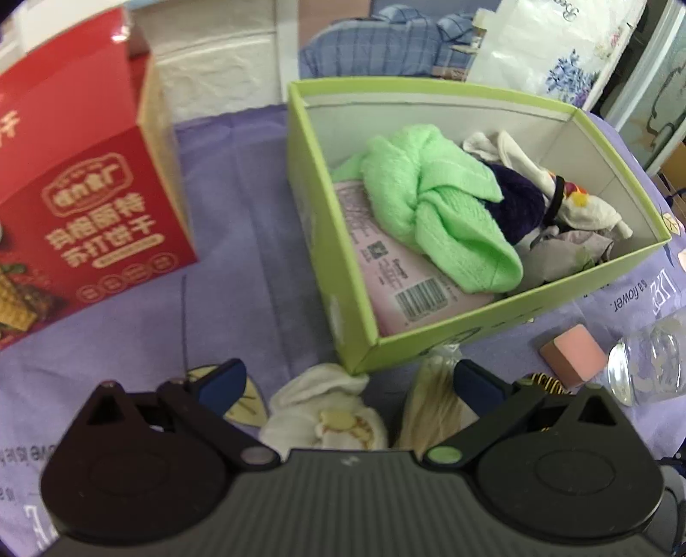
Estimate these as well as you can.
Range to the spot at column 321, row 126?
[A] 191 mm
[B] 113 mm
[A] 191 mm

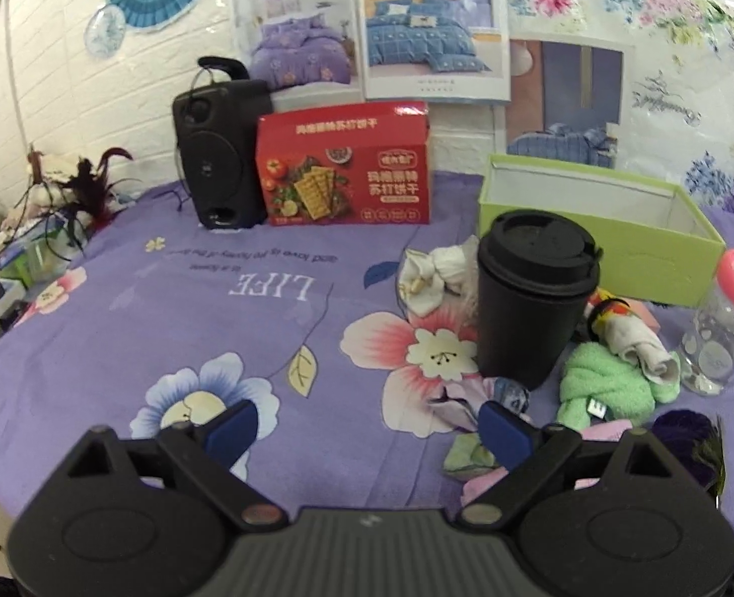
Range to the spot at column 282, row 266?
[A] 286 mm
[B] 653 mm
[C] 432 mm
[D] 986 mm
[C] 432 mm

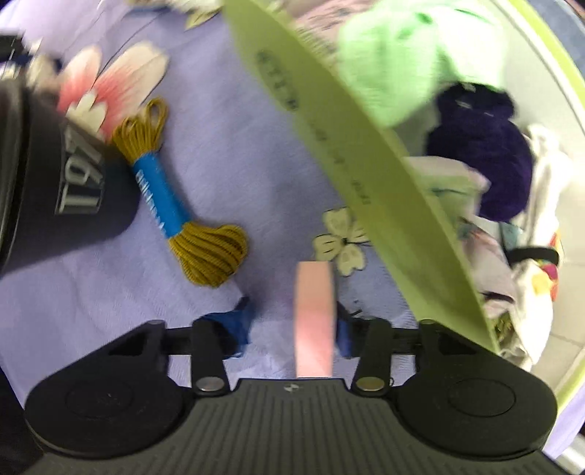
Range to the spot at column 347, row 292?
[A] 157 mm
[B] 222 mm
[A] 157 mm

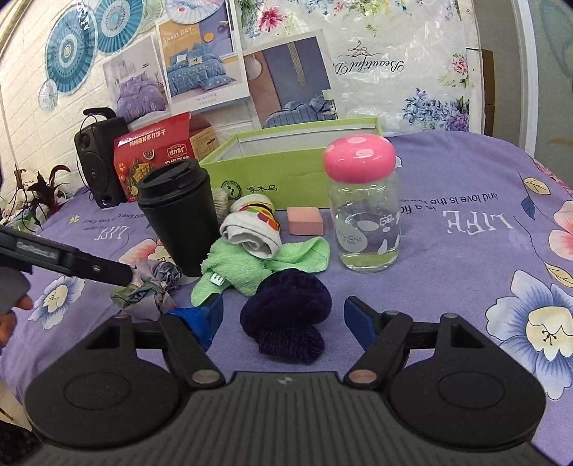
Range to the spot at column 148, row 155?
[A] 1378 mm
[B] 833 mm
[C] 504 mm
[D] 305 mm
[C] 504 mm

